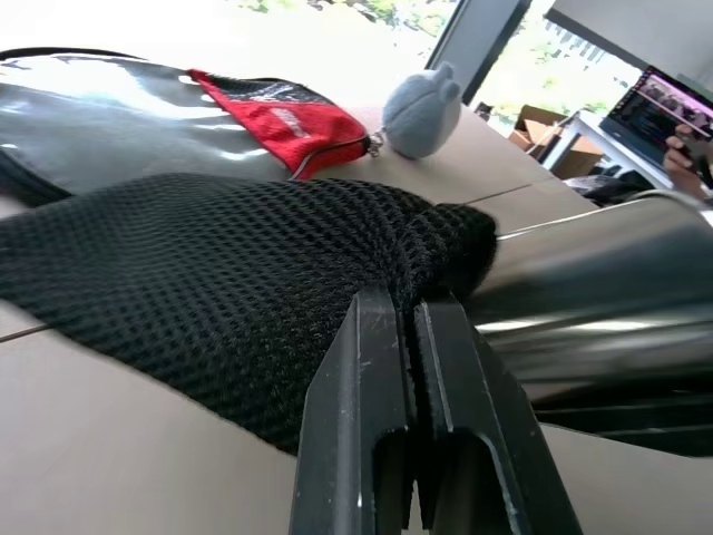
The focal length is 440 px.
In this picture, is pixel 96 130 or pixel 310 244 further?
pixel 96 130

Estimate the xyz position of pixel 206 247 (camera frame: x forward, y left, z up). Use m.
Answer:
(0.134, 0.046, 0.006)

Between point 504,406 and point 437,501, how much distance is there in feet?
0.056

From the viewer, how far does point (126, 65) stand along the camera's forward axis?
10.69 inches

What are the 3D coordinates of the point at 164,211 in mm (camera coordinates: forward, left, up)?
(162, 71, 21)

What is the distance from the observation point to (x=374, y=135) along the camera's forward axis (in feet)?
1.286

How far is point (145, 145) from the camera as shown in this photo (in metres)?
0.218

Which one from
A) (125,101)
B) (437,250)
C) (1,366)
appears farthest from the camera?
(125,101)

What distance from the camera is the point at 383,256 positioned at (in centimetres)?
10.0

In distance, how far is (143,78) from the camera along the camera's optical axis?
0.886 ft

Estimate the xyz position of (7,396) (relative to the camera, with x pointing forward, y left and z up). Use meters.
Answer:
(0.126, 0.102, -0.037)

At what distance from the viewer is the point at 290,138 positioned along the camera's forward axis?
29.3 centimetres

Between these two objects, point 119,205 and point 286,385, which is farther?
point 119,205

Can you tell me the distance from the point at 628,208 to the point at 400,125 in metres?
0.291

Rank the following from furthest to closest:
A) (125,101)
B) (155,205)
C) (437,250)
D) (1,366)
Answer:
1. (125,101)
2. (155,205)
3. (1,366)
4. (437,250)

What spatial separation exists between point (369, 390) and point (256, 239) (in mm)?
77

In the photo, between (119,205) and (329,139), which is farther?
(329,139)

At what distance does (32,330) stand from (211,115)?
187 millimetres

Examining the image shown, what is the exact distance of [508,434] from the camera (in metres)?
0.059

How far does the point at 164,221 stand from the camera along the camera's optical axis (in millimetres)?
156

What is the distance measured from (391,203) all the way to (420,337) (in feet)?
0.159

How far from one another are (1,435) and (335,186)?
12.0 centimetres

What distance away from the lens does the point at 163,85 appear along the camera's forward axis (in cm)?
27.5
